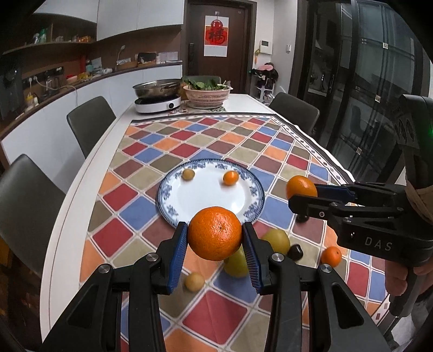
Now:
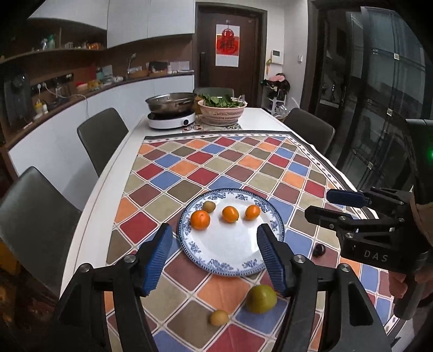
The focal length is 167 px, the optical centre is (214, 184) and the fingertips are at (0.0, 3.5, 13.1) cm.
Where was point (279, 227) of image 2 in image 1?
[259, 192]
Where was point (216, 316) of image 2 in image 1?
[192, 279]
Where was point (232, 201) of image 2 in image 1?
[212, 170]
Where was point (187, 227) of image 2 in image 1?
[166, 193]
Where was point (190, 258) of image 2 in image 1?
[167, 221]
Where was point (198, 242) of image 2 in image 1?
[176, 206]
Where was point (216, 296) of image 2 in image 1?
[192, 260]
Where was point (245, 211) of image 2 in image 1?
[223, 176]
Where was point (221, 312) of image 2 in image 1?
[197, 275]
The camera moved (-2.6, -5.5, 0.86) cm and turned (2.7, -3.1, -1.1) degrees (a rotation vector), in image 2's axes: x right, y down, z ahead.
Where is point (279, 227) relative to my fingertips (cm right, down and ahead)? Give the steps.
In image 1: (259, 192)
Lens distortion: too large to triangulate
Estimated depth ≈ 32.2 cm
Right of the camera ≈ 13.6 cm
Down from the camera ≈ 9.0 cm
From the fingertips = (right, down, depth) - fingertips = (13.6, 9.0, 32.2) - (0.0, 3.5, 13.1) = (13.6, 5.5, 19.1) cm
If I closed now, would that point be between the fingertips? no
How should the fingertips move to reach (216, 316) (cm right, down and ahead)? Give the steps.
In image 1: (192, 279)
Lens distortion: too large to triangulate
Estimated depth ≈ 18.5 cm
Right of the camera ≈ 0.3 cm
Down from the camera ≈ 19.0 cm
From the fingertips = (right, down, depth) - fingertips = (0.3, 19.0, 18.5) - (0.0, 3.5, 13.1) = (0.3, 15.5, 5.4) cm
If I closed now, would that point be between the fingertips? no
